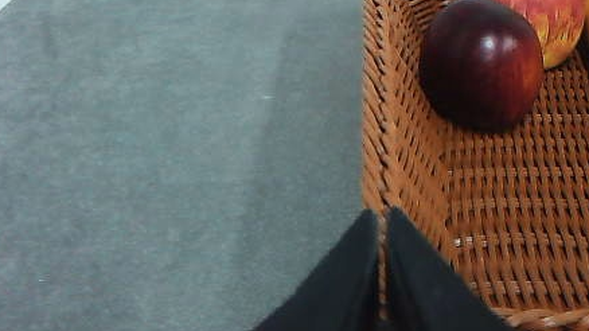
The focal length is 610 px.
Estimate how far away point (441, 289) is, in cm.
8.8
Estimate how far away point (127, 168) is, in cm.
31.8
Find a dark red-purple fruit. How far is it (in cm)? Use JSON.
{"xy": [482, 53], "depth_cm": 29.3}
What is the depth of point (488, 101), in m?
0.300
